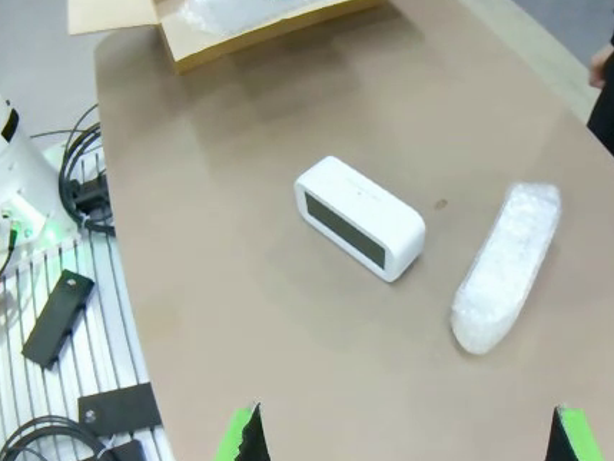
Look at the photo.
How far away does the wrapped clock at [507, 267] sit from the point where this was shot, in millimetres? 442 mm
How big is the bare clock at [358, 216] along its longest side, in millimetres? 140 mm
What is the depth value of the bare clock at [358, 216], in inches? 18.9 in
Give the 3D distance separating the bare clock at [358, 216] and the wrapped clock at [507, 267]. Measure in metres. 0.144 m
